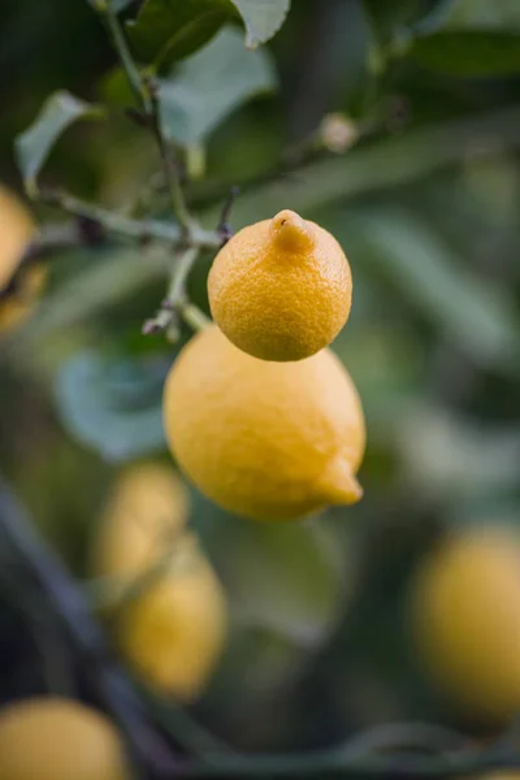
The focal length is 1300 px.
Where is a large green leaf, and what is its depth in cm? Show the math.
Location: (212, 87)
Endpoints: (164, 129), (263, 51)
Apparent size = √((263 - 164)² + (129 - 51)²) = 126 px
True size ≈ 4.7 cm
Distance = focal length · true size / apparent size = 1300 · 4.7 / 126 = 48.5 cm
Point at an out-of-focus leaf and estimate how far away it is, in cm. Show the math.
Location: (286, 579)
Endpoints: (233, 529), (333, 620)
Apparent size = √((333 - 233)² + (620 - 529)²) = 135 px
True size ≈ 6.6 cm
Distance = focal length · true size / apparent size = 1300 · 6.6 / 135 = 63.6 cm
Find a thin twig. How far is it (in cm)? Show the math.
Location: (130, 224)
Endpoints: (40, 198), (217, 246)
Apparent size = √((217 - 40)² + (246 - 198)²) = 183 px
True size ≈ 5.9 cm
Distance = focal length · true size / apparent size = 1300 · 5.9 / 183 = 41.9 cm
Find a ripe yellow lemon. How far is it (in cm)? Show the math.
Location: (263, 429)
Endpoints: (167, 382), (356, 471)
Apparent size = √((356 - 167)² + (471 - 382)²) = 209 px
True size ≈ 6.3 cm
Distance = focal length · true size / apparent size = 1300 · 6.3 / 209 = 39.2 cm
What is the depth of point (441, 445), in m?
0.76
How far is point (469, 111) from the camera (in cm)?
67.6
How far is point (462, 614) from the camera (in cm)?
71.2
